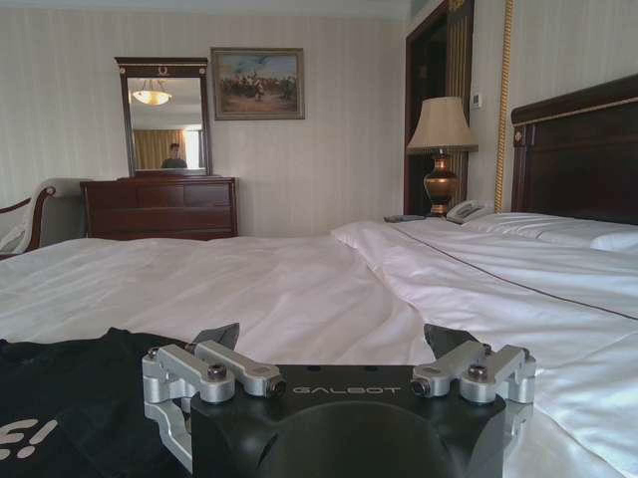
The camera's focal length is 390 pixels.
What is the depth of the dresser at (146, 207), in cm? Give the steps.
Actual size ≈ 114.2 cm
Opposite edges: (86, 207), (235, 207)
Size in pixels = 235 - 86 = 149 px
Depth = focal length * actual size / size in pixels = 390 * 114.2 / 149 = 298.9 cm
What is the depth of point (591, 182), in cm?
155.4
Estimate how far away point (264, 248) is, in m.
1.40
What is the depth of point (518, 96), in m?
2.02
